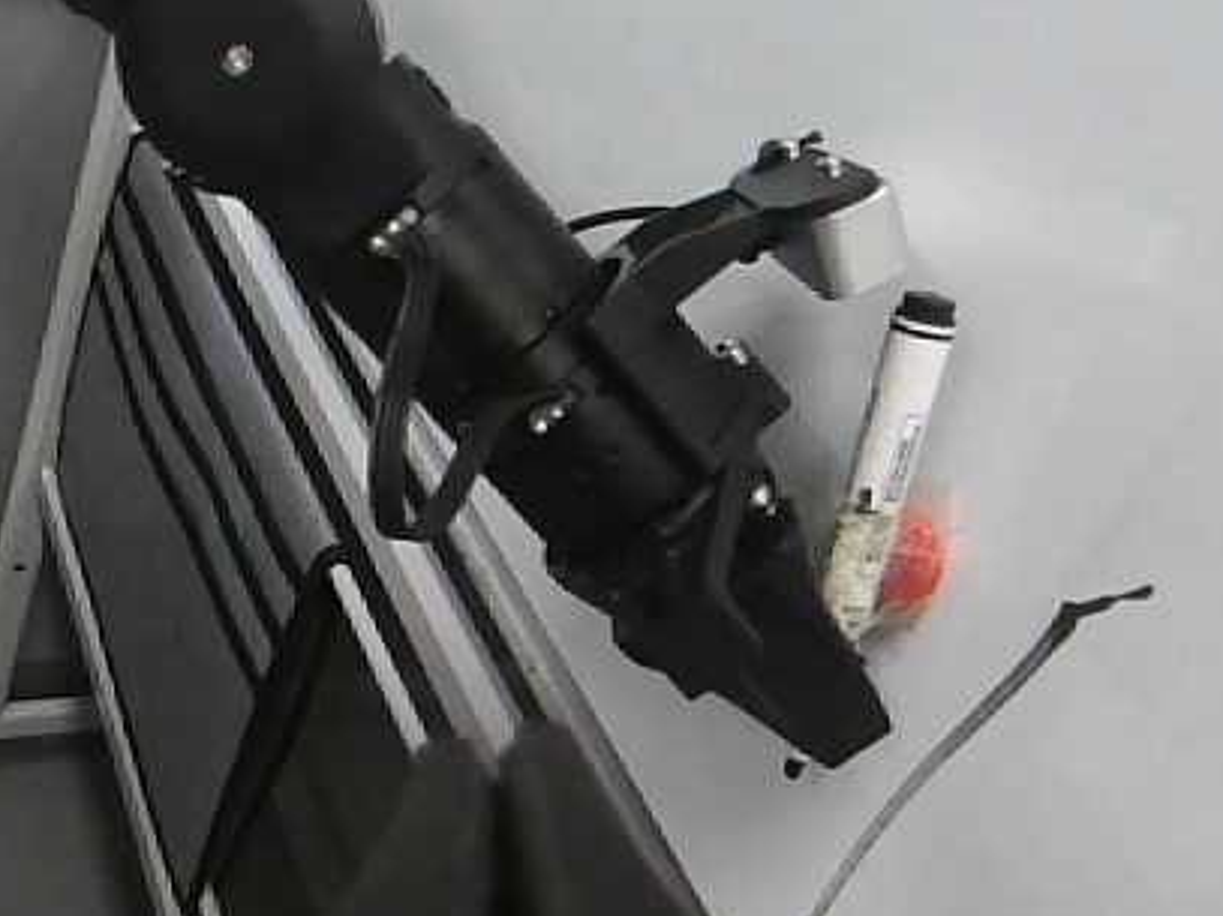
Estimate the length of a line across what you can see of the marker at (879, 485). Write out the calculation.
Actual span ≈ 8.8 cm
Edges: (841, 628), (932, 294)
Apparent span = √((932 - 841)² + (628 - 294)²) = 346 px
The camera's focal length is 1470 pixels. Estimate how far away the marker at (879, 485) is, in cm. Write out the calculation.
Distance = focal length · actual span / apparent span = 1470 · 8.8 / 346 = 37.4 cm
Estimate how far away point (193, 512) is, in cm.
83.3
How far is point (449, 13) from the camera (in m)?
0.591
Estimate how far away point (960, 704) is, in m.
0.372
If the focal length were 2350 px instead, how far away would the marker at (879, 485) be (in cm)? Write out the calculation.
Distance = focal length · actual span / apparent span = 2350 · 8.8 / 346 = 59.8 cm
